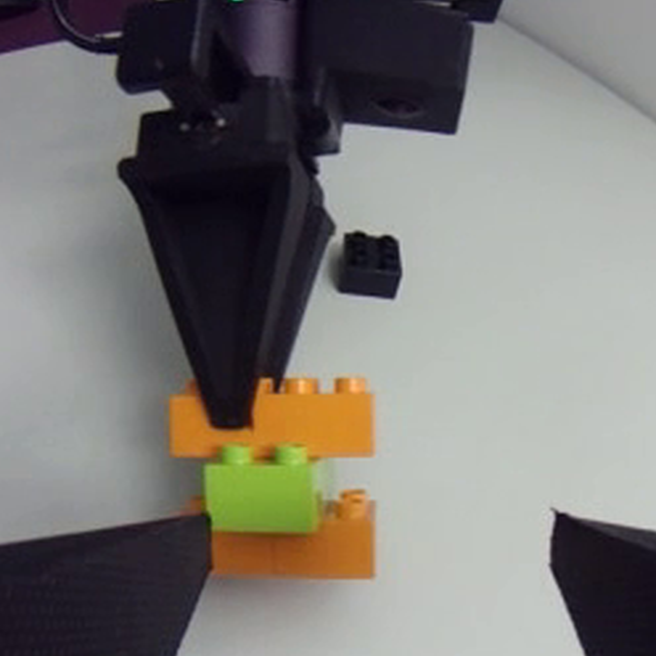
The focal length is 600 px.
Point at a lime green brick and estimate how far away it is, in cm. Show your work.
Location: (271, 490)
Opposite edges: (205, 489), (324, 489)
Apparent size = 324 - 205 = 119 px
True size ≈ 3.4 cm
Depth = focal length × true size / apparent size = 600 × 3.4 / 119 = 17.1 cm
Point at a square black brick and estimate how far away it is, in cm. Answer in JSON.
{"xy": [369, 263], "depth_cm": 31.8}
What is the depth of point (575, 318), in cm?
35.9
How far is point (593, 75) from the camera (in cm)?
75.3
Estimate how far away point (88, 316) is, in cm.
27.7
